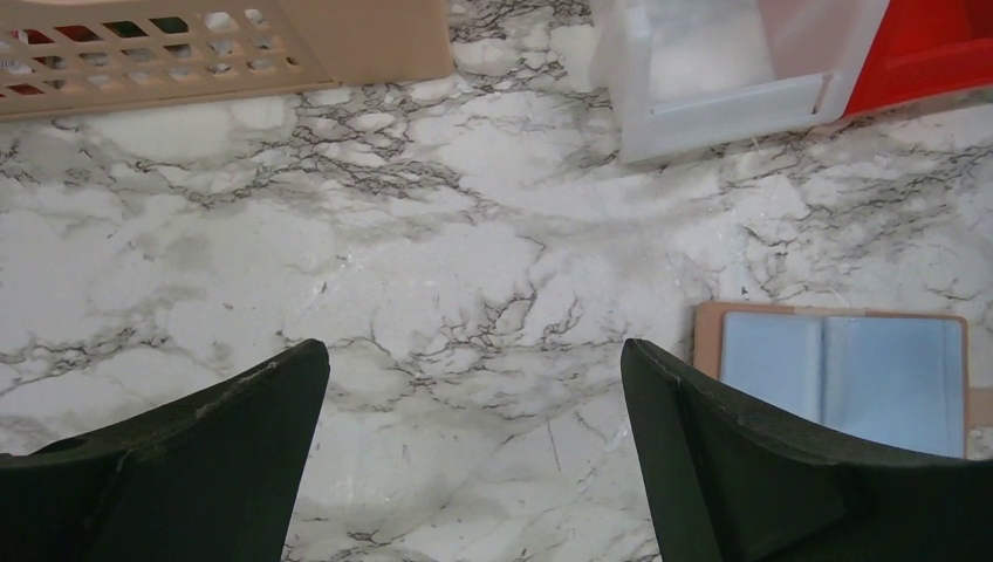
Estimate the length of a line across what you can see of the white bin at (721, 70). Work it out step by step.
True span ≈ 13.3 cm
Opposite edges: (594, 80), (856, 80)
Span in pixels = 856 − 594 = 262 px
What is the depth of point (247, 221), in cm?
29.0
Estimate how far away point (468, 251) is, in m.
0.291
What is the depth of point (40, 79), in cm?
25.9
